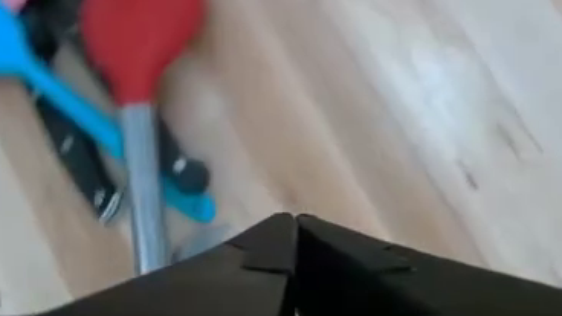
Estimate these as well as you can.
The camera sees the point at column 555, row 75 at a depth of 26 centimetres.
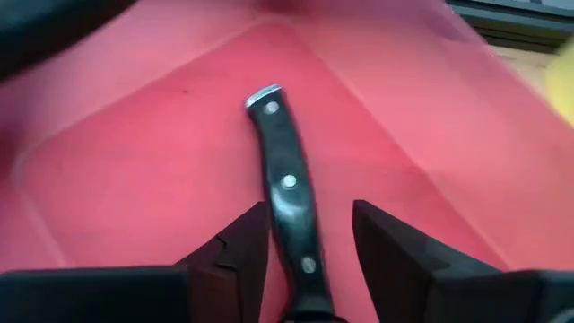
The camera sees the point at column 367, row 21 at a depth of 18 centimetres.
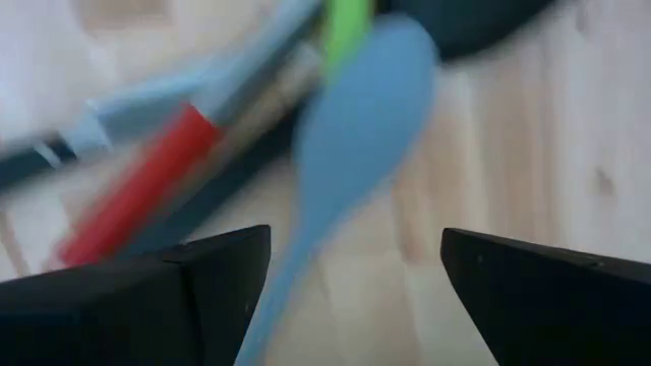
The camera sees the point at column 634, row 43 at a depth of 15 centimetres.
